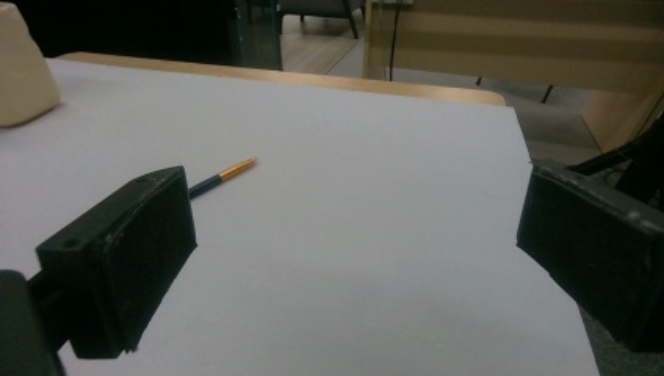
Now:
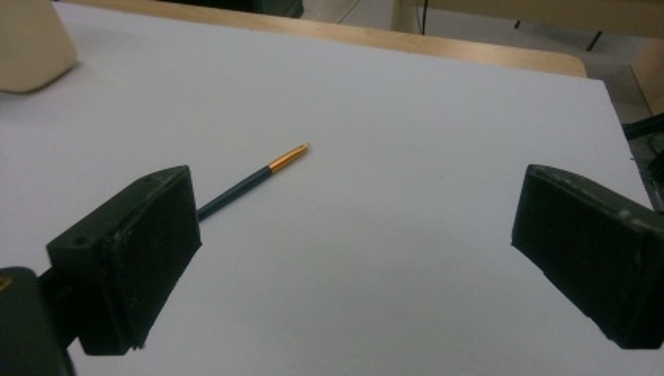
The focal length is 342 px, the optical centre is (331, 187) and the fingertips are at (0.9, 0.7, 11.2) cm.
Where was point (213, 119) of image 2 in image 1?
[177, 143]
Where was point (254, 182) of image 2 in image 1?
[203, 189]
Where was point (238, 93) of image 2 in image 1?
[202, 123]
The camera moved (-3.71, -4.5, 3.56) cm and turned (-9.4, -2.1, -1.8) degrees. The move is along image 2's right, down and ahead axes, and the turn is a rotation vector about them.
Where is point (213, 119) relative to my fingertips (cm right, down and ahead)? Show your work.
In image 1: (177, 143)
Lens distortion: small
Without the rotation = (177, 143) rotated by (9.4, 2.1, 1.8) degrees = (189, 81)
Shift in y = 81 - 119 = -38 px
Pixels from centre = 81 - 187 = -106 px
Depth = (focal length * move down - pixels from centre * move ahead) / shift = (342 * (-4.5) - (-106) * 3.56) / (-38) = (-1539 - (-377.36)) / (-38) = -1161.64 / (-38) = 30.6 cm
Right of the camera = (x - centre x) * depth / focal length = (213 - 331) * 30.6 / 342 = -10.6 cm
Down from the camera = (y - centre y) * depth / focal length = (119 - 187) * 30.6 / 342 = -6.1 cm
Offset = (right, down, depth) - fingertips = (-10.6, -6.1, 30.6) - (0.9, 0.7, 11.2) = (-11.5, -6.8, 19.4) cm
If I closed now, would that point be between the fingertips? no
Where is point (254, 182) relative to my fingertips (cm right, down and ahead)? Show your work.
In image 1: (203, 189)
Lens distortion: small
Without the rotation = (203, 189) rotated by (9.4, 2.1, 1.8) degrees = (216, 129)
Shift in y = 129 - 182 = -53 px
Pixels from centre = 129 - 187 = -58 px
Depth = (focal length * move down - pixels from centre * move ahead) / shift = (342 * (-4.5) - (-58) * 3.56) / (-53) = (-1539 - (-206.48)) / (-53) = -1332.52 / (-53) = 25.1 cm
Right of the camera = (x - centre x) * depth / focal length = (254 - 331) * 25.1 / 342 = -5.7 cm
Down from the camera = (y - centre y) * depth / focal length = (182 - 187) * 25.1 / 342 = -0.4 cm
Offset = (right, down, depth) - fingertips = (-5.7, -0.4, 25.1) - (0.9, 0.7, 11.2) = (-6.6, -1.1, 13.9) cm
If I closed now, would that point be between the fingertips? no
